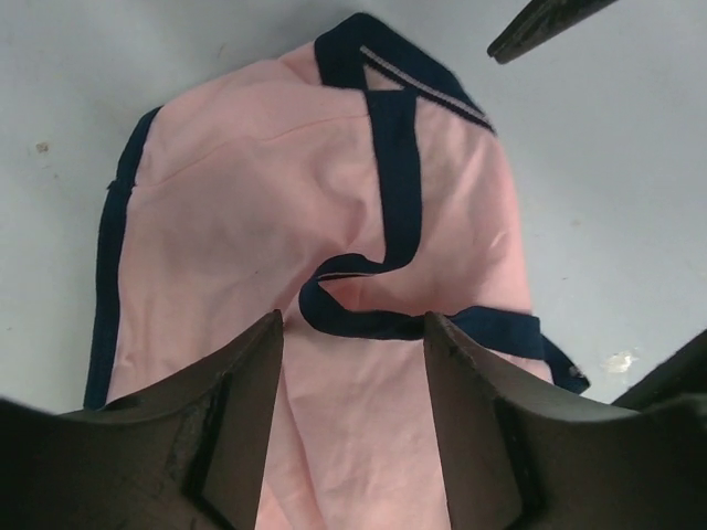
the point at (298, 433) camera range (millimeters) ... 172
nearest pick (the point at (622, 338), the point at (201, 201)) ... point at (201, 201)
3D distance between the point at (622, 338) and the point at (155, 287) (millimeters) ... 203
